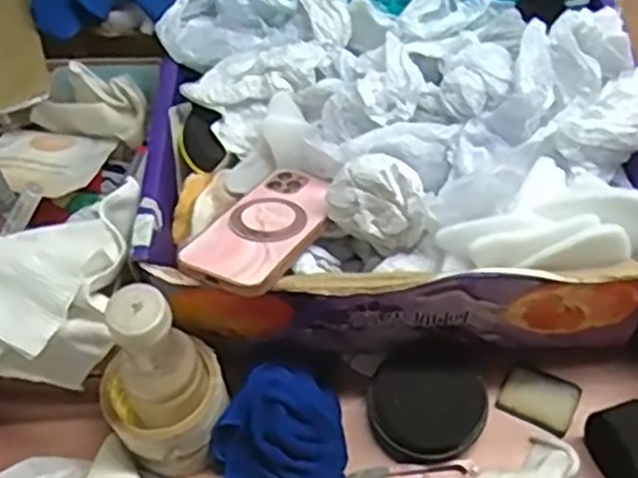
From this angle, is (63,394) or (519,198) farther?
(63,394)

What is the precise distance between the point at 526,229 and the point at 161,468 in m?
0.334

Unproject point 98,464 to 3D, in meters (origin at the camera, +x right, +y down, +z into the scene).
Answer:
(-0.169, 0.173, 0.606)

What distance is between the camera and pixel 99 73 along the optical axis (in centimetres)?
74.6

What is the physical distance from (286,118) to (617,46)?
0.863ft

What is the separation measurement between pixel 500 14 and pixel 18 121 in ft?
1.577

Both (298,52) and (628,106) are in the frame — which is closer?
(628,106)

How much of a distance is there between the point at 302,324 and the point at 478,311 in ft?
0.456

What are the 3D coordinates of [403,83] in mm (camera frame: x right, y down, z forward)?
(66, -121, 608)

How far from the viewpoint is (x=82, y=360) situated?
0.600 m

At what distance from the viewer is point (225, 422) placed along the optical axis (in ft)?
1.954

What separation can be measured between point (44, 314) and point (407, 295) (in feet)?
0.862

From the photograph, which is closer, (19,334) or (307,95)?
(19,334)

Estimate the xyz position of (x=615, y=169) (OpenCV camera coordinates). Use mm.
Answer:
(234, -55, 621)

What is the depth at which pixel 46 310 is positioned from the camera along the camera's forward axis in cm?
56.6

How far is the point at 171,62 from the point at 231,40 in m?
0.057

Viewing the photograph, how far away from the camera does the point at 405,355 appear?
651mm

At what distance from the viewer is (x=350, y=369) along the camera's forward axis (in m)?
0.680

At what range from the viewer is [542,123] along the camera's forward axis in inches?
23.35

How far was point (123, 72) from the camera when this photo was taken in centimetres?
74.4

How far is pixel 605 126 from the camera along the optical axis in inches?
22.92
